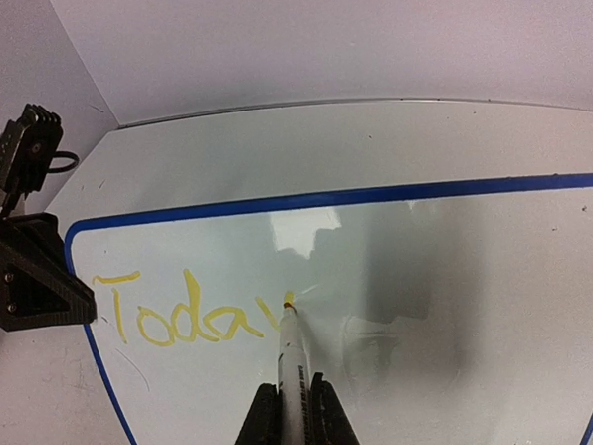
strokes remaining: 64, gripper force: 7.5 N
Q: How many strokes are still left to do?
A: There are 64 strokes remaining.
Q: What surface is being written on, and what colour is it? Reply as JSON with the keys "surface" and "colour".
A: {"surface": "whiteboard", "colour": "white"}
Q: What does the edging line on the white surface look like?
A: It is a solid blue stripe with a rounded corner at the upper left.
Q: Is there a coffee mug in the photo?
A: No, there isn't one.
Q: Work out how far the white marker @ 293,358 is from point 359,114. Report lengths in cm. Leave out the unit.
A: 47.6
